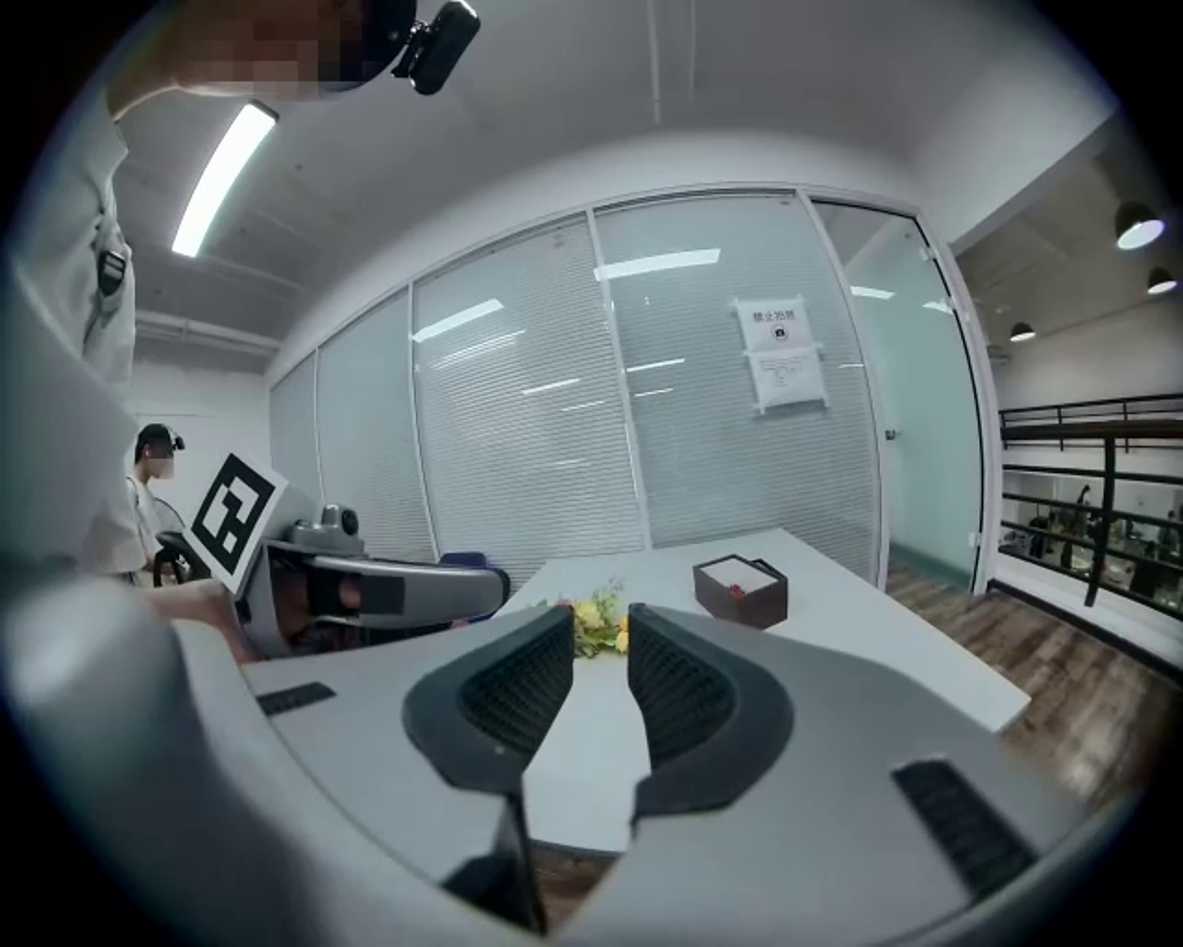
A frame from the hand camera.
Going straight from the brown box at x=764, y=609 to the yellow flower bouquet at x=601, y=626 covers 332 millimetres.
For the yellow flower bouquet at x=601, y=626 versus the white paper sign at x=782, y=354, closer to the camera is the yellow flower bouquet.
